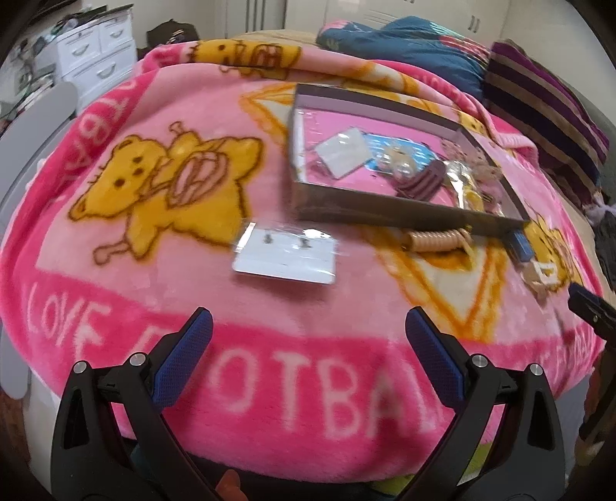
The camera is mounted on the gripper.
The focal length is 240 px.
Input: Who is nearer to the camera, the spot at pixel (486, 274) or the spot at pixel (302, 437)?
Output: the spot at pixel (302, 437)
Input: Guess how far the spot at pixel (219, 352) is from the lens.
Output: 4.8 in
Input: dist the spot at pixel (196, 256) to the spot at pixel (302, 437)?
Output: 5.4 in
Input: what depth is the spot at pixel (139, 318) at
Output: 5.1 in
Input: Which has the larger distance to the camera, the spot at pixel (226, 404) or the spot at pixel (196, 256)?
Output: the spot at pixel (196, 256)
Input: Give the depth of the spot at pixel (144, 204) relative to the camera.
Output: 7.0 in
